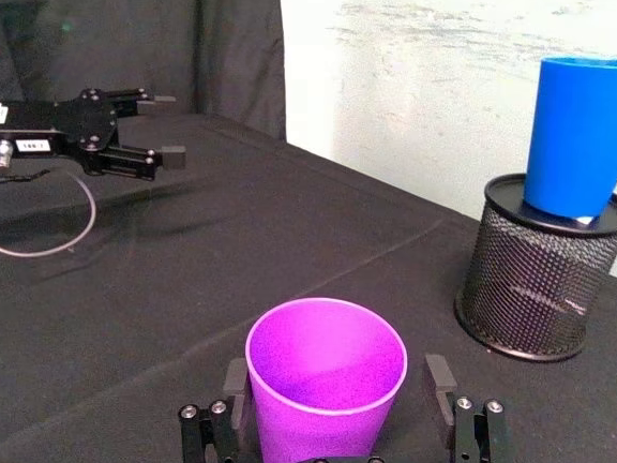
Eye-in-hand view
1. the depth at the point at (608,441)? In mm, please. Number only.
226
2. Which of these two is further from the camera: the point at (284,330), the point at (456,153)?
point at (456,153)
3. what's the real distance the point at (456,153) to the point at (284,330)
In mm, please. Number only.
661
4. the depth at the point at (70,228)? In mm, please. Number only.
417
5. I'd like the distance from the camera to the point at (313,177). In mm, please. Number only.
555
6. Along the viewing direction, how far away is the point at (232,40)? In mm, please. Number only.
856
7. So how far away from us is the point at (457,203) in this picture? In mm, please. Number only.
794
